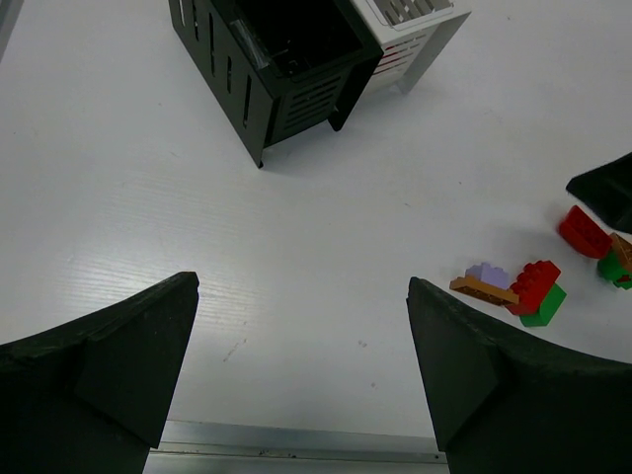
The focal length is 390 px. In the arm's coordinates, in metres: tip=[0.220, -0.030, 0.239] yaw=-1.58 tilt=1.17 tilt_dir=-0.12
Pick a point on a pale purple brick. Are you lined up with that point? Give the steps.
Pale purple brick: at (488, 274)
Spot straight below the gripper: (251, 321)
Offset right in the picture ≈ 0.240 m
Offset up in the picture ≈ 0.051 m
Picture right, in the arm's axes = (cos(yaw), sin(yaw)) = (cos(-1.58), sin(-1.58)) = (-0.009, -1.000)
Picture up, in the arm's axes = (-sin(yaw), cos(yaw)) = (1.000, -0.009)
Move = offset right × picture right + offset up × picture up = 0.240 × (-0.009, -1.000) + 0.051 × (1.000, -0.009) = (0.049, -0.240) m
Target = tip + move = (0.220, -0.030) + (0.049, -0.240) = (0.269, -0.270) m
Distance to move = √(0.049² + (-0.240)²) = 0.245 m
Lined up (within 0.02 m)? 0.245 ≥ 0.02, so no
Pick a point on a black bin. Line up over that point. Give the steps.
Black bin: at (292, 78)
Spot straight below the gripper: (251, 321)
Offset right in the picture ≈ 0.010 m
Offset up in the picture ≈ 0.168 m
Picture right, in the arm's axes = (cos(yaw), sin(yaw)) = (cos(-1.58), sin(-1.58)) = (-0.009, -1.000)
Picture up, in the arm's axes = (-sin(yaw), cos(yaw)) = (1.000, -0.009)
Move = offset right × picture right + offset up × picture up = 0.010 × (-0.009, -1.000) + 0.168 × (1.000, -0.009) = (0.168, -0.012) m
Target = tip + move = (0.220, -0.030) + (0.168, -0.012) = (0.388, -0.042) m
Distance to move = √(0.168² + (-0.012)²) = 0.168 m
Lined up before moving (within 0.02 m)? 0.168 ≥ 0.02, so no
